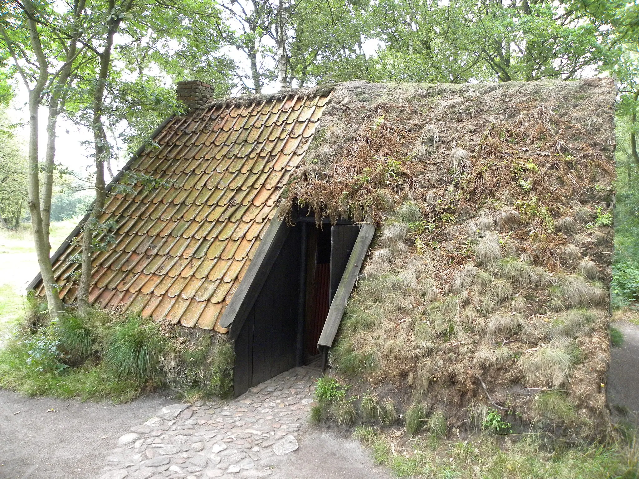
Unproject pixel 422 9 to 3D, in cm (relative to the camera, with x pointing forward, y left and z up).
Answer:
(1652, -420, 934)

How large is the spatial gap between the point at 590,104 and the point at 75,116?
7388mm

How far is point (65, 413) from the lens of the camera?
5.09 metres

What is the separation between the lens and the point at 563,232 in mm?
4652

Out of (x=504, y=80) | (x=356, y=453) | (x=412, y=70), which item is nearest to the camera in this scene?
(x=356, y=453)

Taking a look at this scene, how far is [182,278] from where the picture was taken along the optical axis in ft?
19.0

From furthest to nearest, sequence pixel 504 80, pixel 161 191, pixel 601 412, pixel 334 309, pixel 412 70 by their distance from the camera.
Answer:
pixel 504 80
pixel 412 70
pixel 161 191
pixel 334 309
pixel 601 412

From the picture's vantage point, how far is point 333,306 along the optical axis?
4.84m

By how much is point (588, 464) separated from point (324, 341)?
2530 mm

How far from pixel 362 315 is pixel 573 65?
46.2 feet

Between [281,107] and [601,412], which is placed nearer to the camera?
[601,412]

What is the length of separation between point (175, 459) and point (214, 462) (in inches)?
15.8

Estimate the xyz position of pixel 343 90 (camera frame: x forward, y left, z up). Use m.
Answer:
(7.24, -0.44, 2.66)

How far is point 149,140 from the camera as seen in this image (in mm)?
6559

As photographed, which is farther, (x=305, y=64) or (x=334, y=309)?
(x=305, y=64)

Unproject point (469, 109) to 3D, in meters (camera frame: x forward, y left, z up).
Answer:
(6.52, -2.41, 2.08)

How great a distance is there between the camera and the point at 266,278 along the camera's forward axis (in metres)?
5.70

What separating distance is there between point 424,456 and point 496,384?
907 millimetres

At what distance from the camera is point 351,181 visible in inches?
223

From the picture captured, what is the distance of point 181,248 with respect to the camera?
20.2 ft

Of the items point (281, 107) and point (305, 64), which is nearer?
point (281, 107)

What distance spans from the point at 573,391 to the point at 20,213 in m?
36.2

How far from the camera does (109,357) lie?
18.1 feet
